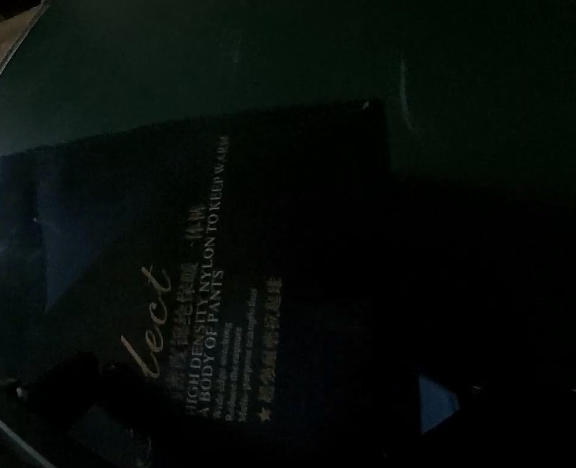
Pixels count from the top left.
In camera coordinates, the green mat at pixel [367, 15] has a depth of 0.28 meters.
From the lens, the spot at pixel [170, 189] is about 0.15 meters away.
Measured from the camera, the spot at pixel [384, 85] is 0.25 meters away.
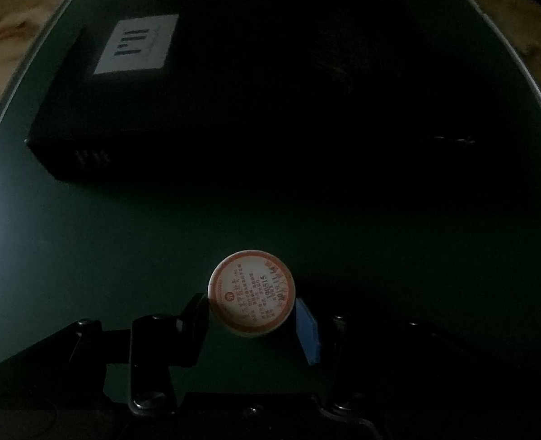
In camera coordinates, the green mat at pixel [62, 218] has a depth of 0.19 meters.
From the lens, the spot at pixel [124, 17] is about 0.21 meters away.
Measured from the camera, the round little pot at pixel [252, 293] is 0.14 meters away.
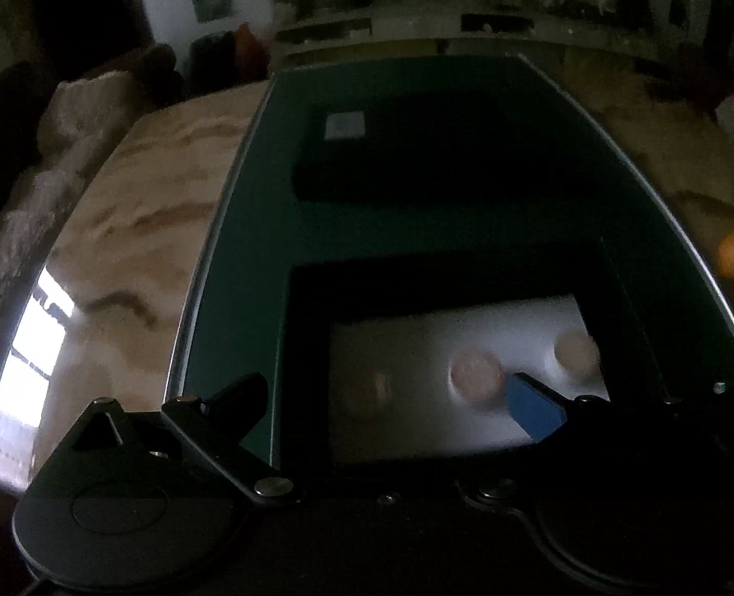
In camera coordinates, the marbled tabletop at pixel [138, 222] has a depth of 0.47 meters.
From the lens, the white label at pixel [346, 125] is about 0.43 meters away.
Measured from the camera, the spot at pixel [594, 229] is 0.35 meters away.
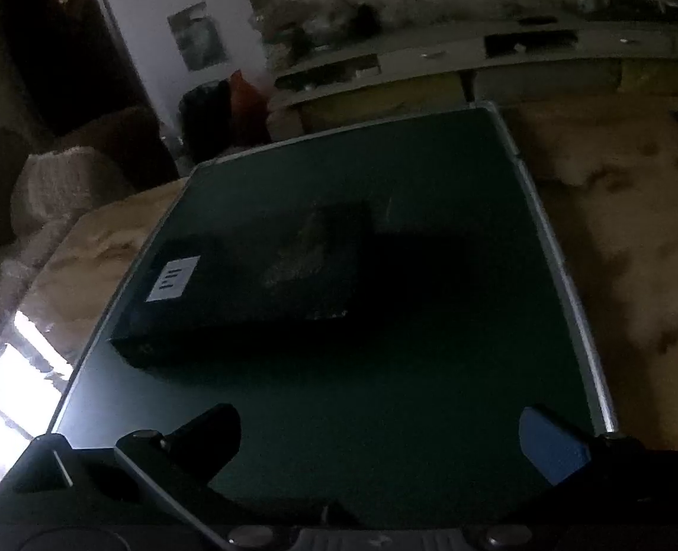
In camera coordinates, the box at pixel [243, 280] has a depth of 0.41 meters.
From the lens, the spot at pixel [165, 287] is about 0.45 meters away.
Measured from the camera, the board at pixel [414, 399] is 0.32 meters away.
